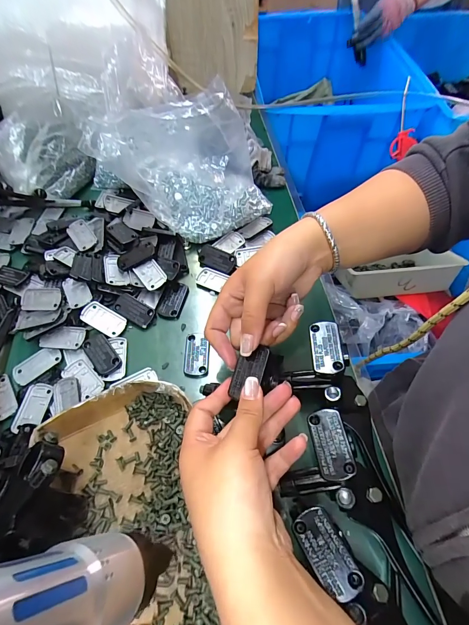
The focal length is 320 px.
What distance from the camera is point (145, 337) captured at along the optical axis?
0.383 m

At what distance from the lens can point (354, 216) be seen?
303 mm

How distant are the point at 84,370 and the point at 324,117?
2.058 ft

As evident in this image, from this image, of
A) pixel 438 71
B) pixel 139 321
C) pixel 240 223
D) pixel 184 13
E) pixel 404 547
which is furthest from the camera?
pixel 438 71

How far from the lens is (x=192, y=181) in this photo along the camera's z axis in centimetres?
44.1

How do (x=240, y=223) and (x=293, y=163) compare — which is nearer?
(x=240, y=223)

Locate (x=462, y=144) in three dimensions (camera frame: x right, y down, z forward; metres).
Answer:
(0.204, -0.150, 0.287)

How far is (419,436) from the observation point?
22.8cm

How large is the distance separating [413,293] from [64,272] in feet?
2.244

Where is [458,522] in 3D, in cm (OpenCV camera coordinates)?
(12.0, 11.2, 17.1)

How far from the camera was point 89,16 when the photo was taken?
16.12 inches

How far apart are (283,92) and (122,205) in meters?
0.877

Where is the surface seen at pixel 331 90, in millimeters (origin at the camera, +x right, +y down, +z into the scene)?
(319, -726, 1051)

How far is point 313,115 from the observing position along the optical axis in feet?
2.046

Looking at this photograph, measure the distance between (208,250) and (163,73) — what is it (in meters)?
0.229

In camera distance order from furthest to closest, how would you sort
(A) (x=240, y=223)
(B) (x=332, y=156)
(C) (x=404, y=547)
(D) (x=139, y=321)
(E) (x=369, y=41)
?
(E) (x=369, y=41)
(B) (x=332, y=156)
(A) (x=240, y=223)
(D) (x=139, y=321)
(C) (x=404, y=547)

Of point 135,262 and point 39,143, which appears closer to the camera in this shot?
point 135,262

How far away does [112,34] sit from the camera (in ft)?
1.399

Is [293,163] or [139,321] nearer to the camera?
[139,321]

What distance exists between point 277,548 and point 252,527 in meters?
0.019

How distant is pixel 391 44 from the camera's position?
0.874 m

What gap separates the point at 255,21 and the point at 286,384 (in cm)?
60.8

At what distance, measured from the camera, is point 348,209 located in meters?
0.306
